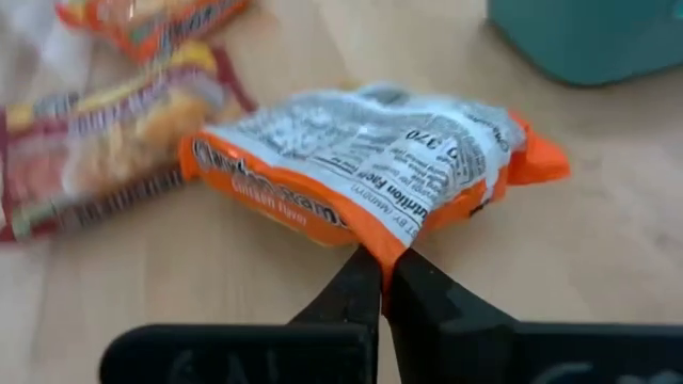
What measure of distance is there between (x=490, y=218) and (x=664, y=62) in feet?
0.513

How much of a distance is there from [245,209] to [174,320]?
0.205 feet

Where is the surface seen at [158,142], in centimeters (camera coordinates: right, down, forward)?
(-9.4, -2.6, 17.6)

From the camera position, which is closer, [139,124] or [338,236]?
[338,236]

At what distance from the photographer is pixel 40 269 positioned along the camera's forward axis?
172mm

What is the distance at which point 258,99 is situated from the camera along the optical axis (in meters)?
0.237

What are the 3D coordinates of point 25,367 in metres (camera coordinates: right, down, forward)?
(-0.134, 0.073, 0.145)

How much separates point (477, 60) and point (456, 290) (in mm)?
224

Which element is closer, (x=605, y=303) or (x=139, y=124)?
(x=605, y=303)

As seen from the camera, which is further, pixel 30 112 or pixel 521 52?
pixel 521 52

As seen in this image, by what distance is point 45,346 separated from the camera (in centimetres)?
15.0

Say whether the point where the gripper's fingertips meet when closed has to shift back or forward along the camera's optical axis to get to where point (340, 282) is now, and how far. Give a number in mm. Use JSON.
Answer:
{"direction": "back", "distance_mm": 34}

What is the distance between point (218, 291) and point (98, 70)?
22.3 cm

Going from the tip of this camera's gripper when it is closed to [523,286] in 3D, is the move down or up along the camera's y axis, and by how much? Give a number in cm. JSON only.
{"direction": "down", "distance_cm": 2.3}

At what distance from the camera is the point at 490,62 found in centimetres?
24.6

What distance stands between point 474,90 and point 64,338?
26.1 cm

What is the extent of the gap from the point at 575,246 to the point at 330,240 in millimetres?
124

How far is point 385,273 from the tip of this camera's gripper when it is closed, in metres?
0.023

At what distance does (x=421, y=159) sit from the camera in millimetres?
110

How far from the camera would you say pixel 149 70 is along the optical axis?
209 mm

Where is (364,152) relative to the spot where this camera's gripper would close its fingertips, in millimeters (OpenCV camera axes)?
(-3, -33, 8)

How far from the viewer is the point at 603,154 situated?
192mm

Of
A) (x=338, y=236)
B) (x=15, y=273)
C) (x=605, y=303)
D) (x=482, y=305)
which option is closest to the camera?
(x=482, y=305)

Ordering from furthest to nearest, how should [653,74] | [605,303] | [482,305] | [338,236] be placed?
[653,74] → [605,303] → [338,236] → [482,305]

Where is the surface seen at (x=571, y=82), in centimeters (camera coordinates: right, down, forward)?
(14.3, -7.0, 21.5)

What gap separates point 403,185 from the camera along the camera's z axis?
104 millimetres

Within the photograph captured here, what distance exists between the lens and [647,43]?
0.186 meters
